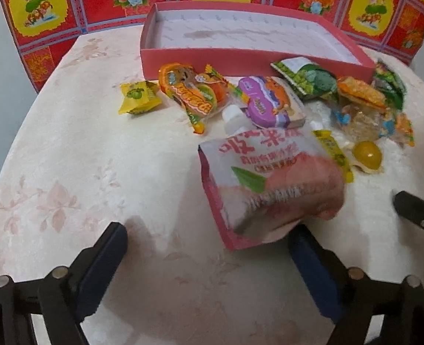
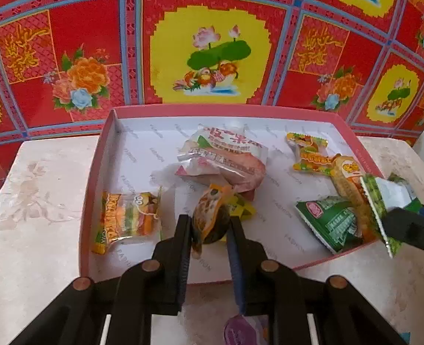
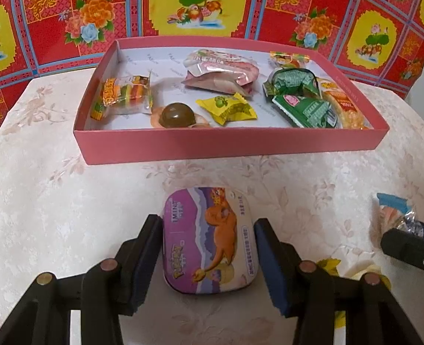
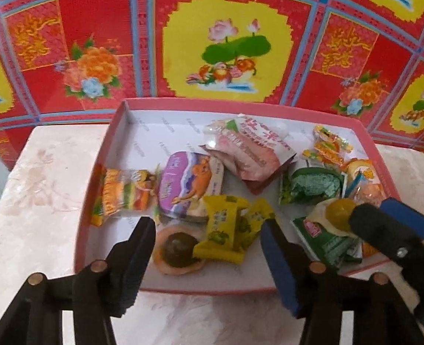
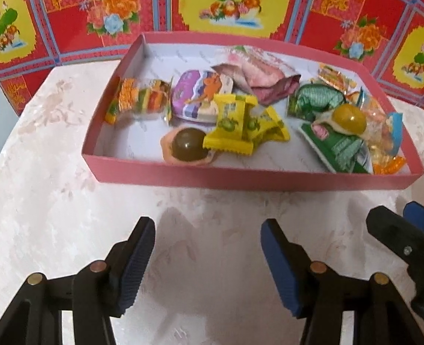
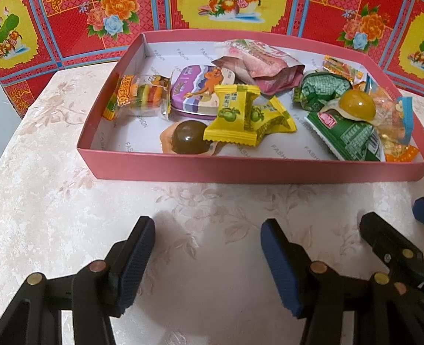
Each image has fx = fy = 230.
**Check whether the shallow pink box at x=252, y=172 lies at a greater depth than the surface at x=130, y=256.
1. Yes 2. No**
1

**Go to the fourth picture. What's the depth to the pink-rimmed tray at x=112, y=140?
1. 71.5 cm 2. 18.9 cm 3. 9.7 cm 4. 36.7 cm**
2

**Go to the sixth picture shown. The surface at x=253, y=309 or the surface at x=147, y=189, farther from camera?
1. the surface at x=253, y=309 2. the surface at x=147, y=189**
2

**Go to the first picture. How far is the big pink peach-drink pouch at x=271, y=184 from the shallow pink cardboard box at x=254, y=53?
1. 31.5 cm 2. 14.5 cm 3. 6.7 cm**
2

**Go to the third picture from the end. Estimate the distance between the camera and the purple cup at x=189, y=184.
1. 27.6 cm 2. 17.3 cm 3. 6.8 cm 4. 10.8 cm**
2

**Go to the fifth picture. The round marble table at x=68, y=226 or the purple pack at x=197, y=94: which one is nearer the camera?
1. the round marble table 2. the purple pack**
1

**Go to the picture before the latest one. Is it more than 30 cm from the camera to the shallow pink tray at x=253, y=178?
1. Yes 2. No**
2

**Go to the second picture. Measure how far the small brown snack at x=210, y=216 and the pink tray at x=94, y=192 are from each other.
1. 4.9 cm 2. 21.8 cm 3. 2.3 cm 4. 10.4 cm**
4

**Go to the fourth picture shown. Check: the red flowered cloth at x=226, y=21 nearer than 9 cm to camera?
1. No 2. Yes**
1

